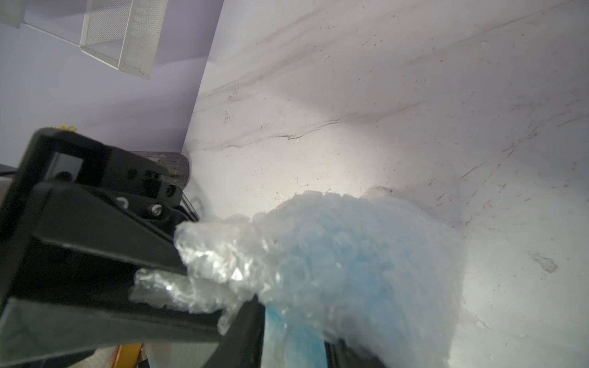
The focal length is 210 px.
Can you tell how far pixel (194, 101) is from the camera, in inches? 24.1 inches.
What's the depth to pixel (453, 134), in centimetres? 21.1 centimetres.
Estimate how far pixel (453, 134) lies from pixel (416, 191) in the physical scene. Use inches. 2.5 inches.
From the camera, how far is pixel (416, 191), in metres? 0.227 metres.
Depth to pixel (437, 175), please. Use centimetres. 21.6 centimetres.
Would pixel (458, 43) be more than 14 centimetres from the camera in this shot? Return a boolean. True
